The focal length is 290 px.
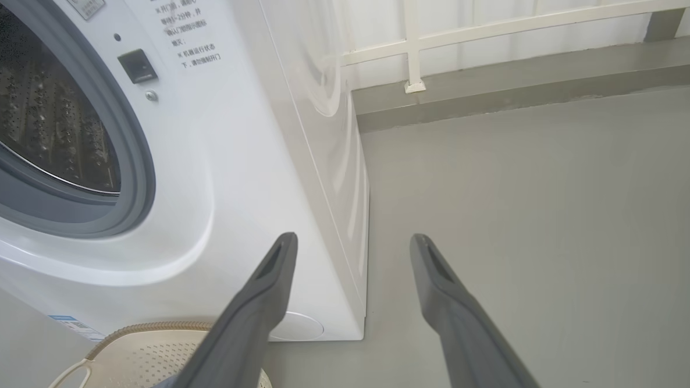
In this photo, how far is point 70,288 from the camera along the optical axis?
38.9 cm

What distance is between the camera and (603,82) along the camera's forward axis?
748 mm

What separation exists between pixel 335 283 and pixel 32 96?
0.492 meters

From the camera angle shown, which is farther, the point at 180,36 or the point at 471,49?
the point at 471,49

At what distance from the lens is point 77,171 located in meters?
0.403

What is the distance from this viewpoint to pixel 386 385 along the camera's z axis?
39.3 centimetres

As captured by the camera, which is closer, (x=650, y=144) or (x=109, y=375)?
(x=109, y=375)

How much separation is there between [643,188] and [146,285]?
852 mm

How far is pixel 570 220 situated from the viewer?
513mm

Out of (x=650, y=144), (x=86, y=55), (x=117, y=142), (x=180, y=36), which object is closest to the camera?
(x=180, y=36)

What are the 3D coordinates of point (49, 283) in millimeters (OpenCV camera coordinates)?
(-424, 129, 386)

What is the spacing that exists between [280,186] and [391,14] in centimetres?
76.1

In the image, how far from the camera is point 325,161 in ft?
1.020

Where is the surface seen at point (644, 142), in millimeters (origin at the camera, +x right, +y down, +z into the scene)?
(672, -116, 606)

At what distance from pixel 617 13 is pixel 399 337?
1.018 metres

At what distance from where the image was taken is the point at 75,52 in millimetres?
191

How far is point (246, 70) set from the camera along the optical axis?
176mm

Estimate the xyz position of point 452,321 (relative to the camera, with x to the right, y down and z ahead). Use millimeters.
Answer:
(27, 32, 70)

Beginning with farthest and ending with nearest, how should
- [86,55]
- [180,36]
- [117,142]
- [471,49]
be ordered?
[471,49] → [117,142] → [86,55] → [180,36]

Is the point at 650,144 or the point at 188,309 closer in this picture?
the point at 188,309

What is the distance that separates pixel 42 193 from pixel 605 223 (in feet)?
2.854

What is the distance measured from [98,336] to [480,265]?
2.332 feet

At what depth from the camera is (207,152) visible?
220 millimetres
